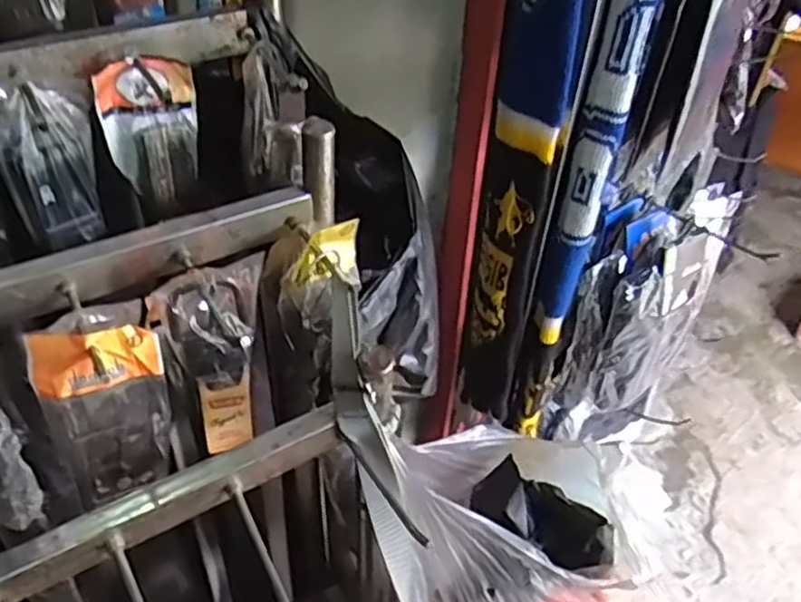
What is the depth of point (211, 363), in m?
0.472
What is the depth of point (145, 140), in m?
0.496
